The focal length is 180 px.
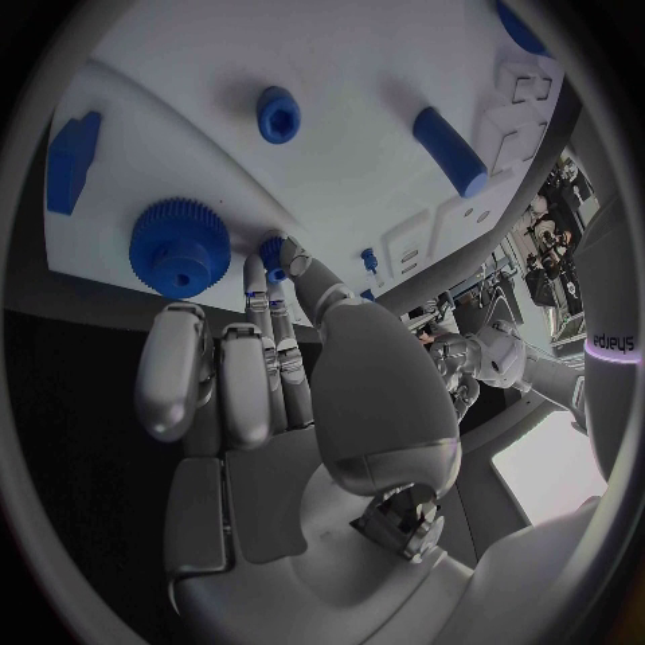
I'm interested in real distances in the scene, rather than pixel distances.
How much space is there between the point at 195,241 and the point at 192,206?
0.048 feet

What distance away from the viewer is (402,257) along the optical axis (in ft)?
0.645

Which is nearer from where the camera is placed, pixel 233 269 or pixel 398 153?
pixel 398 153

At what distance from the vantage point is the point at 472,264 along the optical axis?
0.384 metres

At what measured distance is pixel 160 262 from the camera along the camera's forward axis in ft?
0.217

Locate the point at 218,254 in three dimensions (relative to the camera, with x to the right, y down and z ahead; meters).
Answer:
(-0.057, -0.031, 0.092)

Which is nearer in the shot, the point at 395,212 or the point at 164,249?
the point at 164,249

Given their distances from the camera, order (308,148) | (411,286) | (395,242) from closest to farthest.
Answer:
(308,148)
(395,242)
(411,286)

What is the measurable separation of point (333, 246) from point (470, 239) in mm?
267

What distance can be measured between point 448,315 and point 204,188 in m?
1.623

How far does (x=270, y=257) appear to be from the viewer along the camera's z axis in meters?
0.114

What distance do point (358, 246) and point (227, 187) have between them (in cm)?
12.1

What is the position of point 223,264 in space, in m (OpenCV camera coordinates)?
(-0.057, -0.028, 0.100)

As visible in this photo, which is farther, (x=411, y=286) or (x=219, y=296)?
(x=411, y=286)

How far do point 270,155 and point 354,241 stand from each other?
0.104 meters

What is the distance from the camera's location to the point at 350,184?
0.092m

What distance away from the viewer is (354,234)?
0.472 feet

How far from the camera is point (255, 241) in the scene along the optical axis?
113 millimetres

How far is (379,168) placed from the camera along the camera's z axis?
0.086 metres

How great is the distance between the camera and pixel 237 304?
171mm

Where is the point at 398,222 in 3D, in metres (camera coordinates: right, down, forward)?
(0.075, -0.074, 0.149)

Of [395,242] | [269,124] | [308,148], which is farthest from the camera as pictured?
[395,242]

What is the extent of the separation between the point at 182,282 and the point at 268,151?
0.073 m
